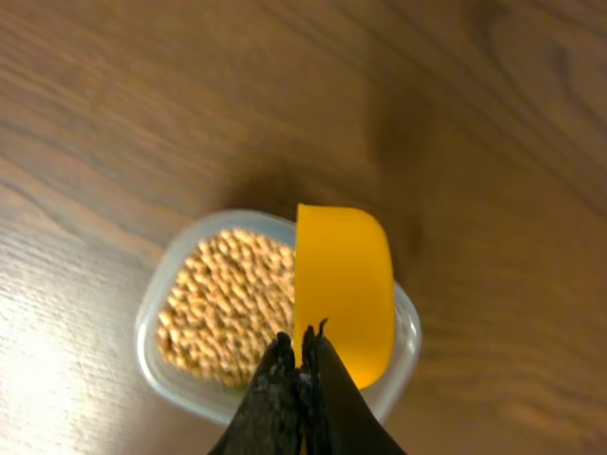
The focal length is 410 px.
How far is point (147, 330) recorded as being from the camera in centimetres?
21.8

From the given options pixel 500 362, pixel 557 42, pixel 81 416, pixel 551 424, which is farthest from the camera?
pixel 551 424

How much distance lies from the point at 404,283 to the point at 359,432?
0.28 metres

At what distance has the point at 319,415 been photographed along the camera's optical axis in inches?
2.66

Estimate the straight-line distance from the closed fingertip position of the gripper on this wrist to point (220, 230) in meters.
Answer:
0.14

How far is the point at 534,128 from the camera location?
0.33 m

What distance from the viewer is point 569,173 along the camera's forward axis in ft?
1.13

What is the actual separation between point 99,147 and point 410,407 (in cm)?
31.5

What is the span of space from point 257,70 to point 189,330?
175 millimetres

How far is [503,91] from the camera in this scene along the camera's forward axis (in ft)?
1.05

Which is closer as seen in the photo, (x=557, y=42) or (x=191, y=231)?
(x=191, y=231)

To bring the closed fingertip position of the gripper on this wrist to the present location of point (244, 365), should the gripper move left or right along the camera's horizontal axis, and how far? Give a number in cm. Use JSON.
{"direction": "left", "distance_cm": 3.3}

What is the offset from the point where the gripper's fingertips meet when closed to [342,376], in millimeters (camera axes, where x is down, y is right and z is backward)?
(-6, 11, 17)

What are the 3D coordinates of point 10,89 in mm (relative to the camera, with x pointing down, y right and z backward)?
(-87, -183, -247)

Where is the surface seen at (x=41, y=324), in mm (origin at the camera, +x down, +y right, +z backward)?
(67, -181, -275)

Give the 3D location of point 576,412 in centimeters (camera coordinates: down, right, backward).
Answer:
(17.3, 25.4, -39.0)

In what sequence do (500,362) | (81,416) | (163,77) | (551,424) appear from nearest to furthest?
(163,77)
(81,416)
(500,362)
(551,424)

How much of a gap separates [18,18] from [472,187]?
1.092 ft

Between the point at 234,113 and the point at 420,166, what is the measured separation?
0.14 meters

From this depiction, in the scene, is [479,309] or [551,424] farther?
[551,424]

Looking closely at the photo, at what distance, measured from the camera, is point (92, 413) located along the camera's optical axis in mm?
294

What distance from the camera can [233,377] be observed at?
0.25 metres

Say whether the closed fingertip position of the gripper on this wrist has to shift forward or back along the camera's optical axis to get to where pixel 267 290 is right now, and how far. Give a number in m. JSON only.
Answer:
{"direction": "forward", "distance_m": 0.154}

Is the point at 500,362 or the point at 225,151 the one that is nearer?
the point at 225,151

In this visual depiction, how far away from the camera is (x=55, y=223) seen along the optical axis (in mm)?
266

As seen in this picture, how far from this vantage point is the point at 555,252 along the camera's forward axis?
1.161ft

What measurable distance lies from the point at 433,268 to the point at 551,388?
17.4 centimetres
